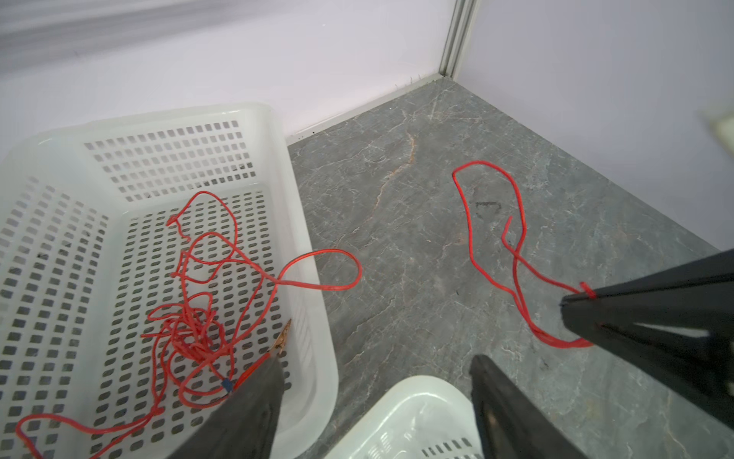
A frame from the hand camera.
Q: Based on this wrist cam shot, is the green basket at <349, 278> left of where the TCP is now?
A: This photo doesn't show any green basket.
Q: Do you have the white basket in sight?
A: yes
